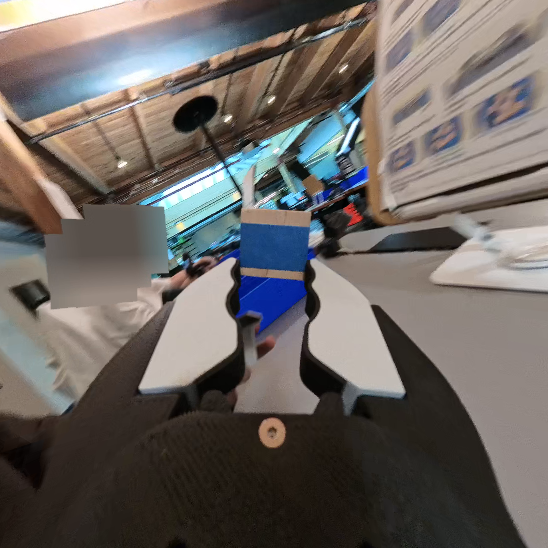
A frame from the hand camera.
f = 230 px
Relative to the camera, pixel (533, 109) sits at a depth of 21 cm.
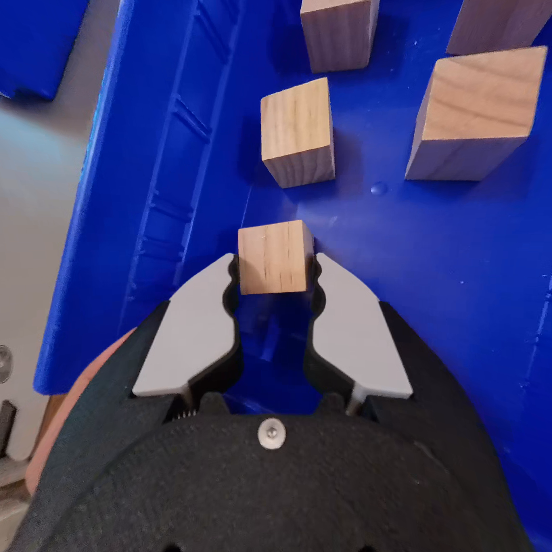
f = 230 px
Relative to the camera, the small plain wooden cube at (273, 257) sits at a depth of 13 cm.
